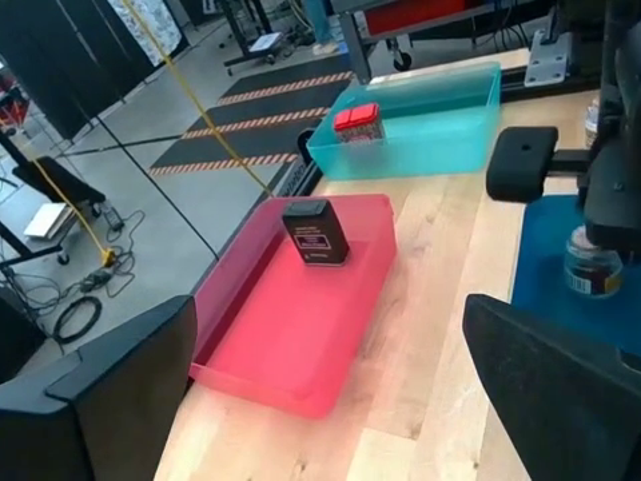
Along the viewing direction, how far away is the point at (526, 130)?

0.33 m.

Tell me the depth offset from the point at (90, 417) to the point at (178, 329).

0.03 m.

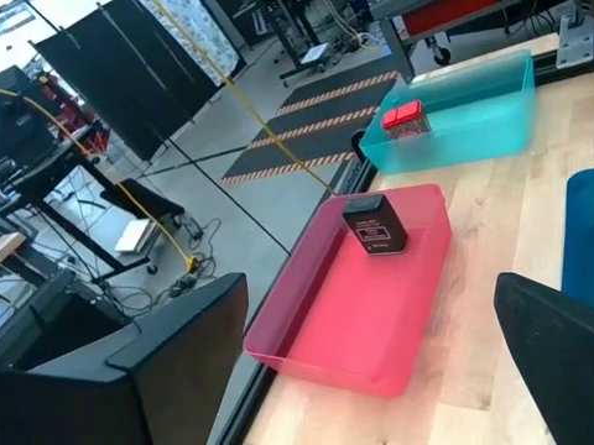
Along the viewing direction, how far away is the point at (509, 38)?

2.43 m.

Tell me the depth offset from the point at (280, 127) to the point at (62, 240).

-0.53 m.

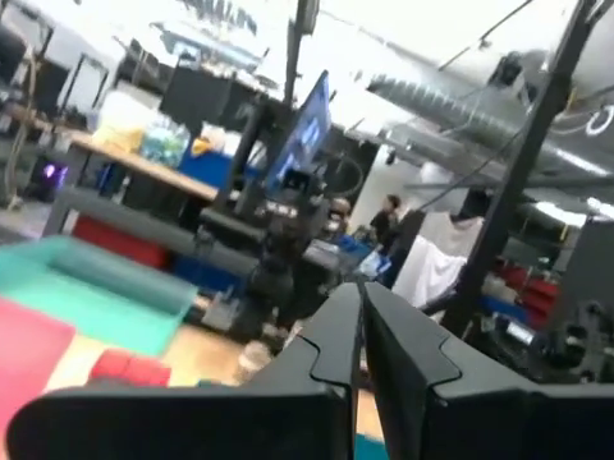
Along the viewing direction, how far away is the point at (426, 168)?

5.19 m.

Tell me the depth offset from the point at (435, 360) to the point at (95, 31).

4.95 m.

